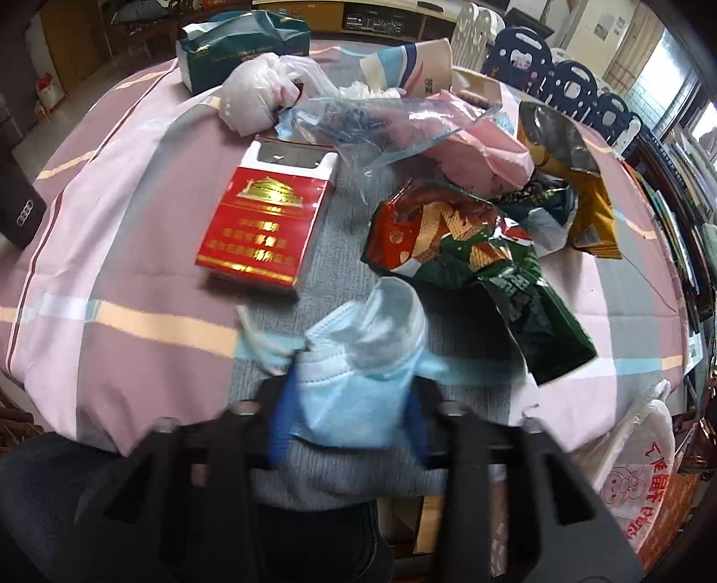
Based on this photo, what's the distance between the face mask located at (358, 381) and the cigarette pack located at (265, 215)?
The direct distance between the face mask located at (358, 381) and the cigarette pack located at (265, 215) works out to 9.3cm.

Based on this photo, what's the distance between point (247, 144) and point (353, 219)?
The direct distance between point (247, 144) and point (353, 219) works out to 11.5cm.

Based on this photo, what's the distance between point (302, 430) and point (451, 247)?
The direct distance between point (302, 430) and point (451, 247) works out to 10.7cm.

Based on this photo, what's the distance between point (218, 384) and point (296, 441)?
The direct distance between point (218, 384) and point (296, 441) works out to 4.8cm.

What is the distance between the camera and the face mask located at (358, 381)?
From the viewpoint of this photo, the face mask located at (358, 381) is 10.7cm away.

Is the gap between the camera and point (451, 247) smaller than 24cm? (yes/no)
Yes

